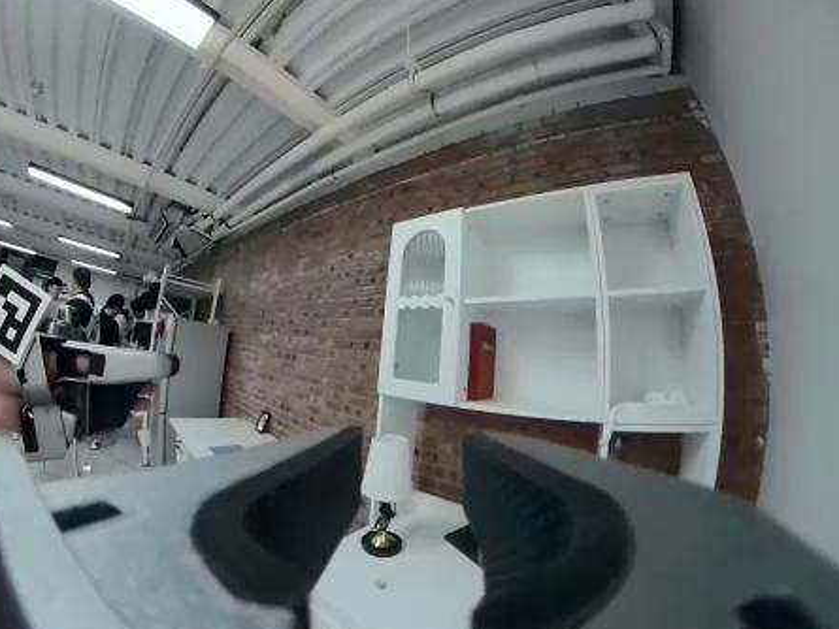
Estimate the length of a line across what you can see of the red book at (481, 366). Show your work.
True span ≈ 24.8 cm
Endpoints: (479, 400), (484, 325)
Span in the image = √((484 - 479)² + (400 - 325)²) = 75 px
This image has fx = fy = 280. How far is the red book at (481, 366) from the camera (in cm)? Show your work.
Distance = focal length · true span / span in the image = 280 · 24.8 / 75 = 92.6 cm
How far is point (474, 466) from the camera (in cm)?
9.3
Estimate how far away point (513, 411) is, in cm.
73.0
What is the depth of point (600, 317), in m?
0.662
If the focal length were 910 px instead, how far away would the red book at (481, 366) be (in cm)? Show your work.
Distance = focal length · true span / span in the image = 910 · 24.8 / 75 = 300.9 cm
